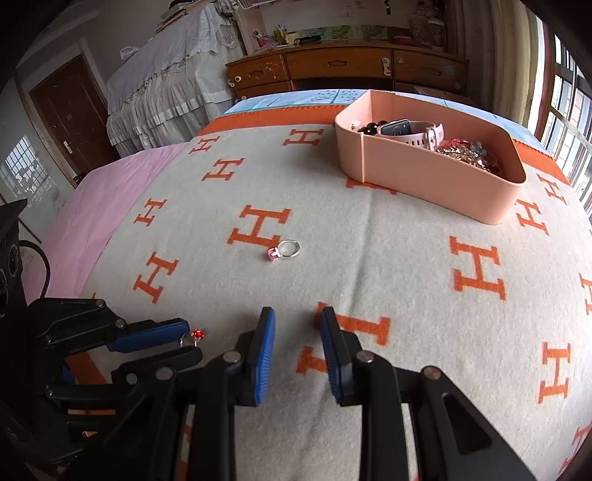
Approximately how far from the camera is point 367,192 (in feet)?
0.582

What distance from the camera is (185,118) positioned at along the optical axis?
1.102 meters

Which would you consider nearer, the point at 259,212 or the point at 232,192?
the point at 259,212

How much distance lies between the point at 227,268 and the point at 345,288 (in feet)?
0.284

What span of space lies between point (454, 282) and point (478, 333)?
0.038 m

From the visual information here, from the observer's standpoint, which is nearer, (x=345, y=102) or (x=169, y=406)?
(x=169, y=406)

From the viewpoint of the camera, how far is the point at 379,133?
0.180m

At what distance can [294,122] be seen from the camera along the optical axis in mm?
283

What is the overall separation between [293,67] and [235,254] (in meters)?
1.076

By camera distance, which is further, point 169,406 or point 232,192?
point 232,192

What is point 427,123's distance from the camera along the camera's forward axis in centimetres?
17.2

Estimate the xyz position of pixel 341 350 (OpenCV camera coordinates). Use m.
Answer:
(0.017, 0.037, 0.081)

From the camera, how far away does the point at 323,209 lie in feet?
0.576

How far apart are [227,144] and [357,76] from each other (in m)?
0.860

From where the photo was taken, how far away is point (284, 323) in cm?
13.1

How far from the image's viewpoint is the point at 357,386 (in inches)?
2.70

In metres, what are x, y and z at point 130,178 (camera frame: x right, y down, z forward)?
(-0.638, -0.291, 0.654)
